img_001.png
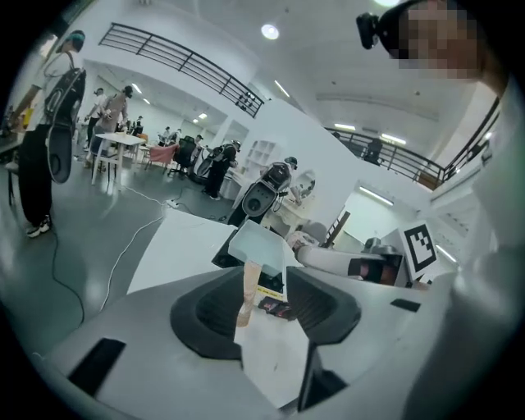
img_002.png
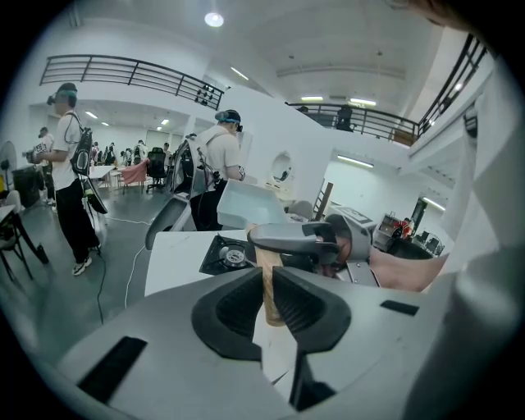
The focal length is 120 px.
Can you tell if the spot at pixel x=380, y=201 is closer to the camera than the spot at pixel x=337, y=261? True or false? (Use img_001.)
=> False.
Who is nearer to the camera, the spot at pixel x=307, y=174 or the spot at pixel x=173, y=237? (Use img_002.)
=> The spot at pixel x=173, y=237.
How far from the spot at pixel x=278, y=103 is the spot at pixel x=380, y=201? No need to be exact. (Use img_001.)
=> Approximately 4.8m.
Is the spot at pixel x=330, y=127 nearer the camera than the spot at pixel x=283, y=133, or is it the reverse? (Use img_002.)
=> The spot at pixel x=283, y=133.
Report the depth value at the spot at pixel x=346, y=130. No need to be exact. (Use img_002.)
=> Approximately 3.0m.
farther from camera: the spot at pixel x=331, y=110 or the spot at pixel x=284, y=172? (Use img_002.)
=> The spot at pixel x=331, y=110.
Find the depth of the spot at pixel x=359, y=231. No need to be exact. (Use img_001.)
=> Approximately 3.7m.
